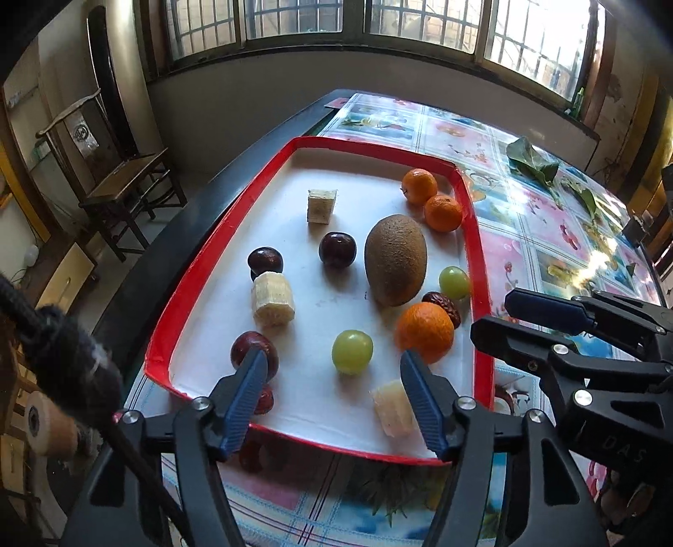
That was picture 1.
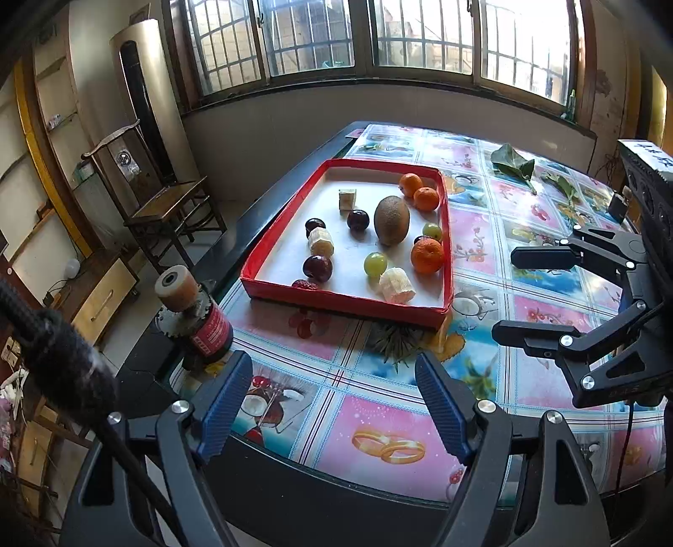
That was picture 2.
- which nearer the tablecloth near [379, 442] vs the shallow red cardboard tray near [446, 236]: the tablecloth
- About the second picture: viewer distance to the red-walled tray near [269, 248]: 290 mm
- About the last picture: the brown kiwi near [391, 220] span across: 39 mm
